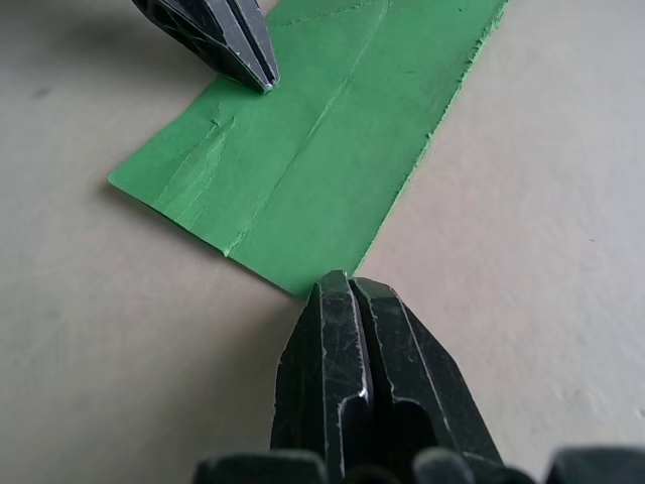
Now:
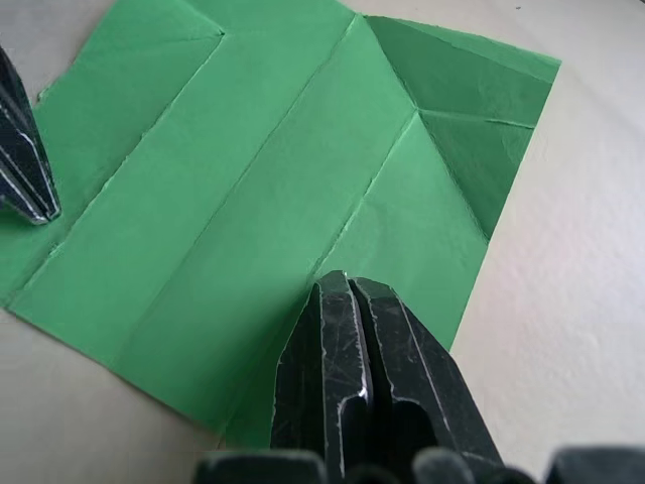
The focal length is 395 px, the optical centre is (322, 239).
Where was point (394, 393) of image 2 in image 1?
on the gripper
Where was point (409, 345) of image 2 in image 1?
on the gripper
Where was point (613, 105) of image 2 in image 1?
out of view
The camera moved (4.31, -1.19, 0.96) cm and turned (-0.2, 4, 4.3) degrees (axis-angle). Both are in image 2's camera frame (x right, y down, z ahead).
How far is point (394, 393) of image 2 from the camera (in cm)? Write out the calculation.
Match in image 1: it moves with the camera, so can't triangulate
Depth by eye ≈ 5.8 cm
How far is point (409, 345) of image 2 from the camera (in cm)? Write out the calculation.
Match in image 1: it moves with the camera, so can't triangulate
Depth by eye ≈ 6.6 cm
